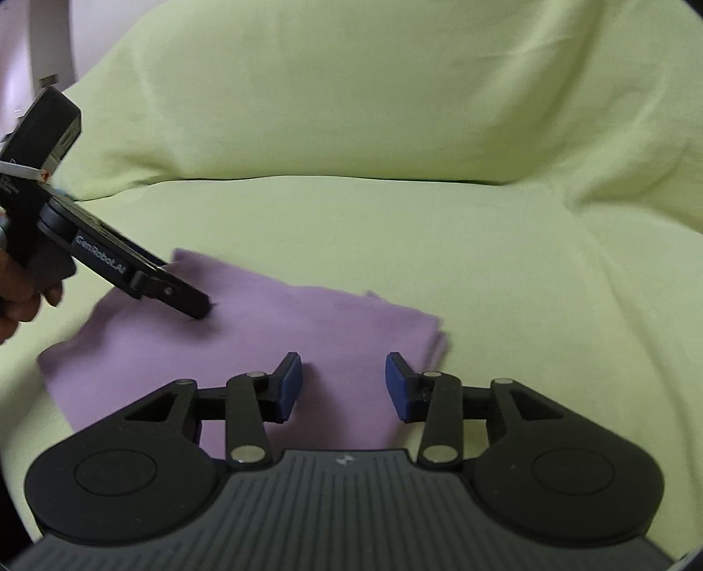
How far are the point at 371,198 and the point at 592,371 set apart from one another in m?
0.321

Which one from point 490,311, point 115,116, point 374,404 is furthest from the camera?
point 115,116

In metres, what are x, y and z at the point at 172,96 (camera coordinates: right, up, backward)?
(-0.348, 0.373, -0.524)

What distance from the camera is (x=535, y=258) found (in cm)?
26.5

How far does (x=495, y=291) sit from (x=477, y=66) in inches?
11.83

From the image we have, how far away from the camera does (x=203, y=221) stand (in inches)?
16.02

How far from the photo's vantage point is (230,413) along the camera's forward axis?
0.072 meters

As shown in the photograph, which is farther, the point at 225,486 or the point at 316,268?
the point at 316,268

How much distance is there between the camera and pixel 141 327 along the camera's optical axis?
0.207m

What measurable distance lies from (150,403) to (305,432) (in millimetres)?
73

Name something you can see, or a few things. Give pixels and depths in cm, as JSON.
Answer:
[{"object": "backrest", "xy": [351, 88], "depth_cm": 40.5}, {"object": "covered sofa seat", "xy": [505, 272], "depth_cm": 25.1}]

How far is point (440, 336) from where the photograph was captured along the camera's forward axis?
7.18 inches

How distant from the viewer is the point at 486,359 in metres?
0.181

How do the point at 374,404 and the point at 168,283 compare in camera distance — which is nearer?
the point at 374,404

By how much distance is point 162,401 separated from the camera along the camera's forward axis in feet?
0.239

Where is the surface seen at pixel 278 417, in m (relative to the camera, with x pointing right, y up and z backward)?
(-0.020, -0.042, -0.093)

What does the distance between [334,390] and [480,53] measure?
1.366 feet

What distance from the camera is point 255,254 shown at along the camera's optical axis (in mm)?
313
